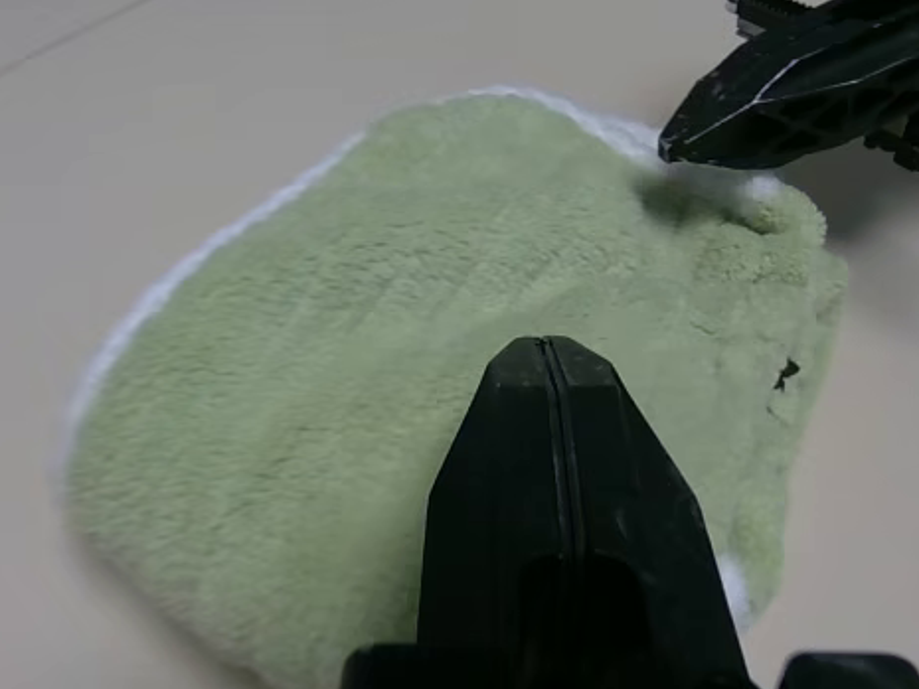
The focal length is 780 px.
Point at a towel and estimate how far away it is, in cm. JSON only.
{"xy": [273, 407], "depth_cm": 14.9}
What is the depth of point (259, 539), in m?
0.137
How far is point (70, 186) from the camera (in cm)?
30.3
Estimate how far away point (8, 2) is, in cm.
44.1
